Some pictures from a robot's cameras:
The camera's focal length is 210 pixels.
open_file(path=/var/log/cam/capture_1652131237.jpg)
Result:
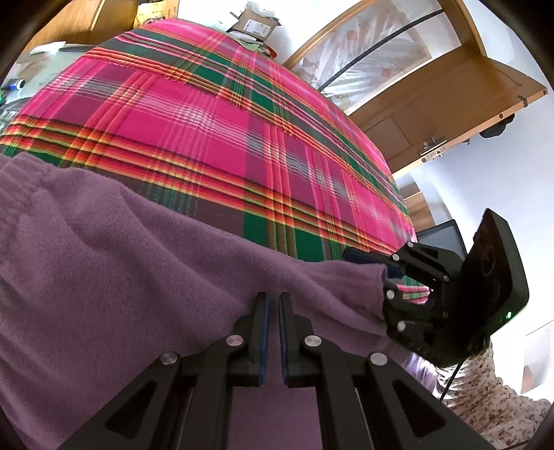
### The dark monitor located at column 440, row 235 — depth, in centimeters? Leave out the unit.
98.0

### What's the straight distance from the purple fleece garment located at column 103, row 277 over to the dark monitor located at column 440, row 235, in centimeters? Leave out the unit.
139.5

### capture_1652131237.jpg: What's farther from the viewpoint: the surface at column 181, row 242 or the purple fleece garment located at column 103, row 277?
surface at column 181, row 242

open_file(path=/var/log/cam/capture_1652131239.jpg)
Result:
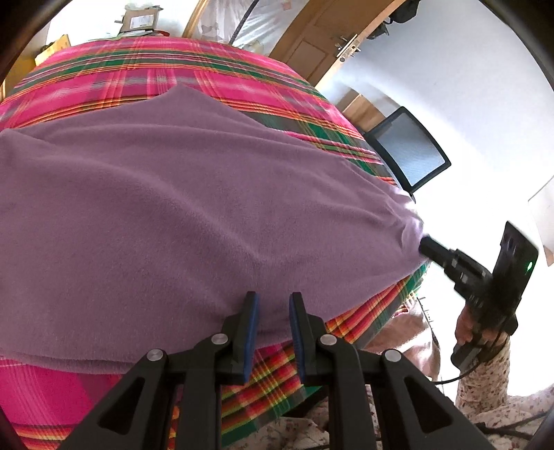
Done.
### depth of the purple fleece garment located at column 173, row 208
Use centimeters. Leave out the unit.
11.3

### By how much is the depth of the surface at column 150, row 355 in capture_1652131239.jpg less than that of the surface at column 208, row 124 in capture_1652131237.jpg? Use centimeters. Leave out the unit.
9.1

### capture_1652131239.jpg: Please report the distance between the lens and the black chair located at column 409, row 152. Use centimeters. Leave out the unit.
92.1

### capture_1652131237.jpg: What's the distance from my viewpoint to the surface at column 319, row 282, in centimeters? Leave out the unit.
15.0

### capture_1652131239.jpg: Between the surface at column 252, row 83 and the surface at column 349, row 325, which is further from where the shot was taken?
surface at column 252, row 83

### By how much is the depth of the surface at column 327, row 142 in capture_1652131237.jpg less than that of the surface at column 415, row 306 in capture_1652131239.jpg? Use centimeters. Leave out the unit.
27.4

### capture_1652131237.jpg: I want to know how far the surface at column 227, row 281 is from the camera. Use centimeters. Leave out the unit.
10.8

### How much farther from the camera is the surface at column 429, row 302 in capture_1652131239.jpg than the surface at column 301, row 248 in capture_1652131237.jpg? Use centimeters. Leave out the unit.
92.8

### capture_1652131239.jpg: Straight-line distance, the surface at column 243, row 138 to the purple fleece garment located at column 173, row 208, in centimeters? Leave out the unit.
9.9

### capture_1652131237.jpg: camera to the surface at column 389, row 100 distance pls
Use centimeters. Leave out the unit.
124.5

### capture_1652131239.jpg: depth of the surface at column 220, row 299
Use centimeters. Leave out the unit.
11.2

